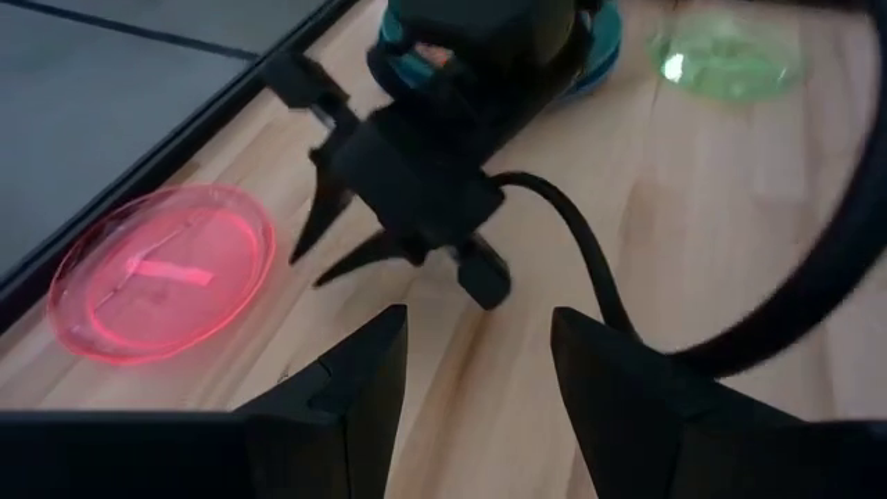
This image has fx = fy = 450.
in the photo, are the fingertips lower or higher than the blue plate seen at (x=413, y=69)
Lower.
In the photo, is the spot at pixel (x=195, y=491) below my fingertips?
Yes.
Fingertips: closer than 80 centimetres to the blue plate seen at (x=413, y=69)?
Yes.
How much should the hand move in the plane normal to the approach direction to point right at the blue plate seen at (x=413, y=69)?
Left by 4.4 centimetres, up by 7.5 centimetres.
